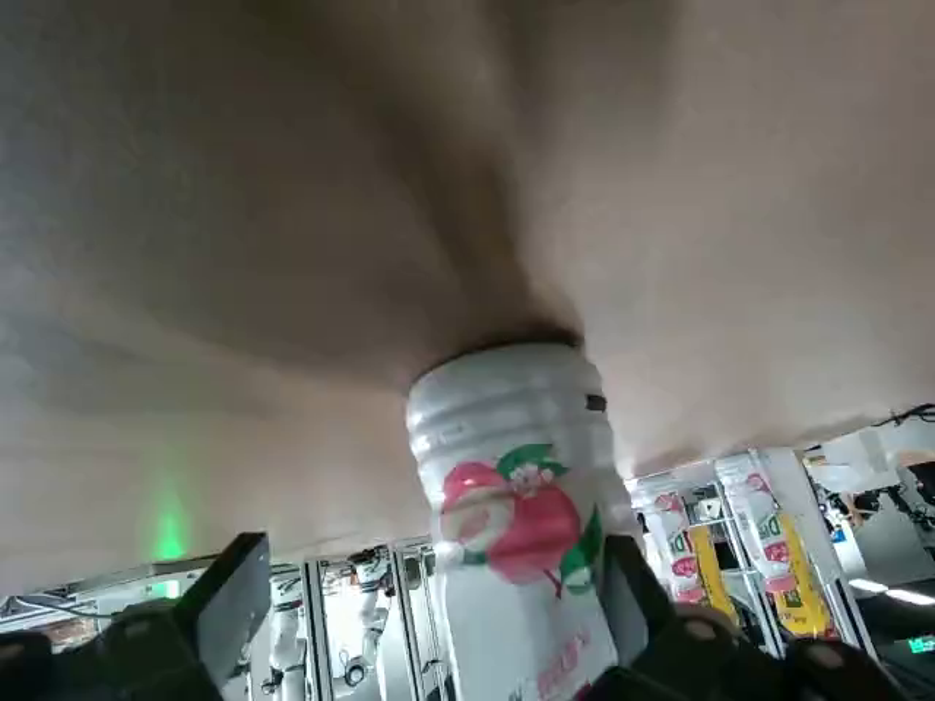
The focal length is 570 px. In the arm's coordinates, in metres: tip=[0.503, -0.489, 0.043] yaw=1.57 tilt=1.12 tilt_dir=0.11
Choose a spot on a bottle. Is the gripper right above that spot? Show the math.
Bottle: pixel (512, 444)
Where the gripper would land: (439, 542)
Error right in the picture ≈ 0.025 m
Error up in the picture ≈ 0.009 m
Picture right, in the arm's axes = (cos(yaw), sin(yaw)) = (cos(1.57), sin(1.57)) = (0.001, 1.000)
Picture up, in the arm's axes = (-sin(yaw), cos(yaw)) = (-1.000, 0.001)
Move = error right × picture right + error up × picture up = 0.025 × (0.001, 1.000) + 0.009 × (-1.000, 0.001) = (-0.009, 0.025) m
Goal = tip + move = (0.503, -0.489) + (-0.009, 0.025) = (0.494, -0.464) m
Length of the move = √((-0.009)² + 0.025²) = 0.027 m
Lined up (within 0.02 m)? 0.027 ≥ 0.02, so no
